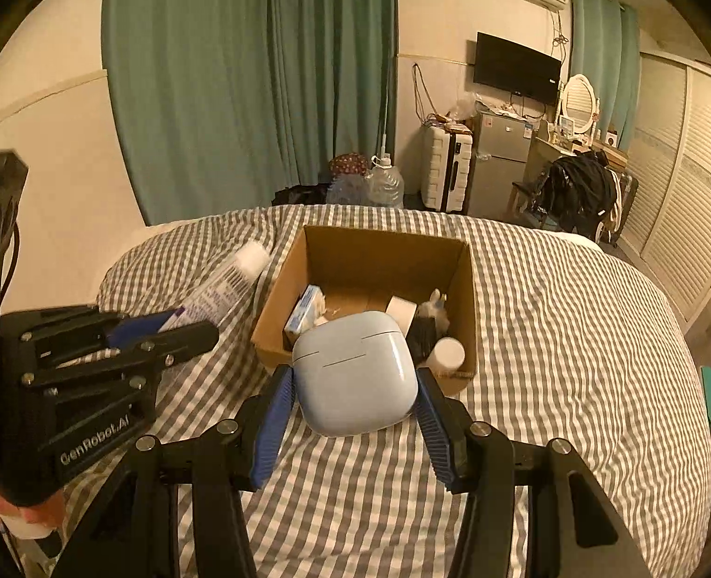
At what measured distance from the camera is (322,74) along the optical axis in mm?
1710

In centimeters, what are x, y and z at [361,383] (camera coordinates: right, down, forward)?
(0.2, 3.4, 9.9)

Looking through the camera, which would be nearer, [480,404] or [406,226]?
[480,404]

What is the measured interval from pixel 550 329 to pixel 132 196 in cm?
107.2

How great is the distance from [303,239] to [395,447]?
277 millimetres

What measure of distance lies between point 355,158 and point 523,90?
1.47 m

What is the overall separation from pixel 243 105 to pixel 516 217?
1979mm

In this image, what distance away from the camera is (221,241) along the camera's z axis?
506mm

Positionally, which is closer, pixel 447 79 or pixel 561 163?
pixel 561 163

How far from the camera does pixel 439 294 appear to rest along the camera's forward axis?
341 millimetres

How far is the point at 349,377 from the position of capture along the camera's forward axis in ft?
0.33

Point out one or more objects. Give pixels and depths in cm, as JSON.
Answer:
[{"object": "pale blue earbud case", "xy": [355, 372], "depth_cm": 10.0}]

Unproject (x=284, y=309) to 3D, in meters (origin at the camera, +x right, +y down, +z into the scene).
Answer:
(-0.084, 0.024, 0.332)

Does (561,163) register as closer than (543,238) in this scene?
No

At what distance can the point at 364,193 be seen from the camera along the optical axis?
166.6 cm

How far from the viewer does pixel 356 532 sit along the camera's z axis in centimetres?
20.5

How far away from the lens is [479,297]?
41.2cm

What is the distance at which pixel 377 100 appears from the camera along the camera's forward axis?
1.85m
